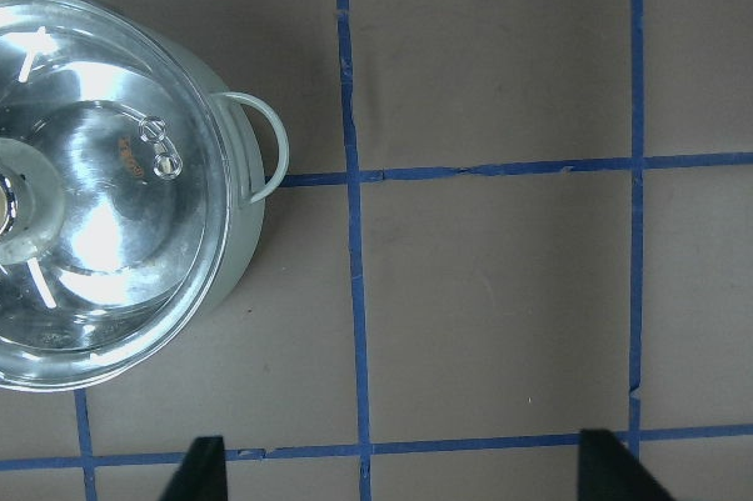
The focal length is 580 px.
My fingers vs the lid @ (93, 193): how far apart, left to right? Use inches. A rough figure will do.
Estimate: 8 inches left.
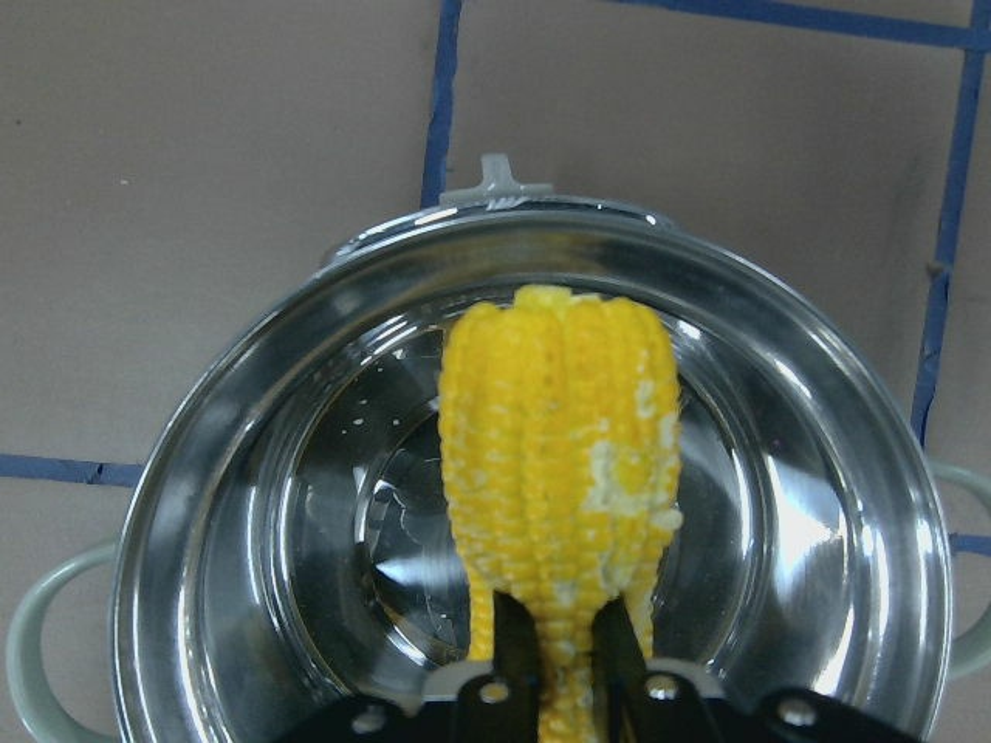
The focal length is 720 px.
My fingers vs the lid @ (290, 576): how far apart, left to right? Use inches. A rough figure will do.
Estimate: 4 inches left.
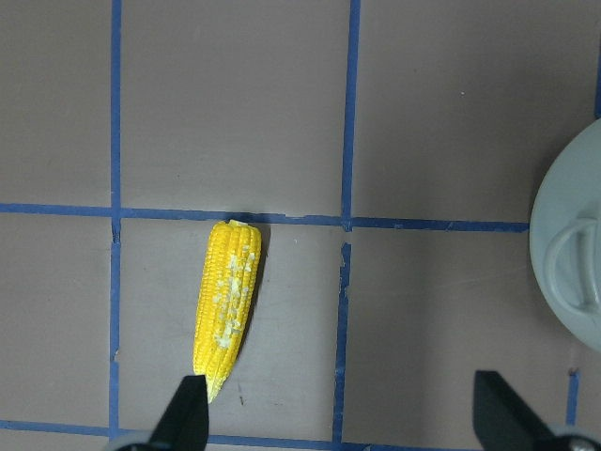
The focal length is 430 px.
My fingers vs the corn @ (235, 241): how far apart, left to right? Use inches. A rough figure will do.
Estimate: 3 inches left.
